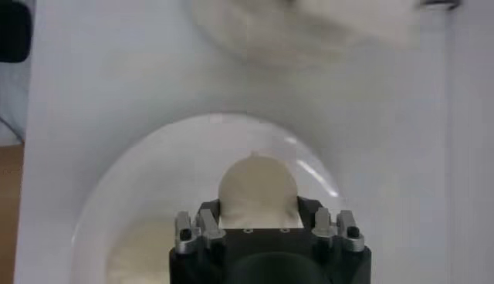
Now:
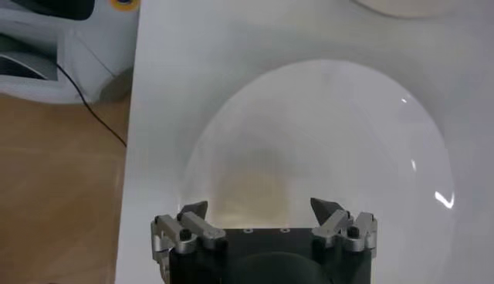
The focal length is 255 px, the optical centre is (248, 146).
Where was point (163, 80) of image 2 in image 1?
[59, 140]
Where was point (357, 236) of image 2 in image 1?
on the gripper
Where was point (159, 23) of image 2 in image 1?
[52, 84]
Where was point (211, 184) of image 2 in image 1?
[114, 241]
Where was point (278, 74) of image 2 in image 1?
[177, 127]
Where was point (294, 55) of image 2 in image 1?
[197, 105]
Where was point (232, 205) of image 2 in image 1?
[138, 260]
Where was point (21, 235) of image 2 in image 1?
out of view
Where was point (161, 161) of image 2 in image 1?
[60, 222]
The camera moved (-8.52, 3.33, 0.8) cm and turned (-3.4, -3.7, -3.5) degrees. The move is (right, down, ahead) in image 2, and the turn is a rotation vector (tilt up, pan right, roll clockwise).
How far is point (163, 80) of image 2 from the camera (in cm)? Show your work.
Same point in image 1: (59, 140)
Lens distortion: small
With the camera's turn undone = (59, 140) rotated by (3.4, 3.7, 3.5) degrees = (84, 115)
Parallax in x = 84 - 163 = -79 px
Pixels from centre = 84 - 248 = -164 px
Depth = (focal length · move right - pixels from centre · move ahead) / parallax = (255 · (-8.52) - (-164) · 0.8) / (-79) = (-2172.6 - (-131.2)) / (-79) = -2041.4 / (-79) = 25.8 cm
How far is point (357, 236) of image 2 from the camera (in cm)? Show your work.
Same point in image 1: it moves with the camera, so can't triangulate
Estimated depth ≈ 15.4 cm
